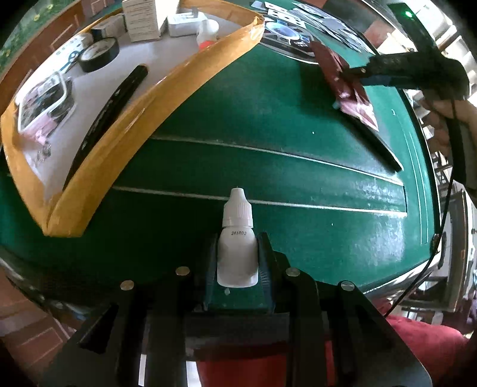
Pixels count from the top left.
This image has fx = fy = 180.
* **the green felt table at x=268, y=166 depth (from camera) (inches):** 5.9
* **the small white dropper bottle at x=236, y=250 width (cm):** 2.3
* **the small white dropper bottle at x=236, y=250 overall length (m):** 0.067
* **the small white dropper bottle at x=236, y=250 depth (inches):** 4.2
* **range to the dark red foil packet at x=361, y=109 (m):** 0.171
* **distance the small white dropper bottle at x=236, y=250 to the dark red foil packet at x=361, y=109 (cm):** 21.8
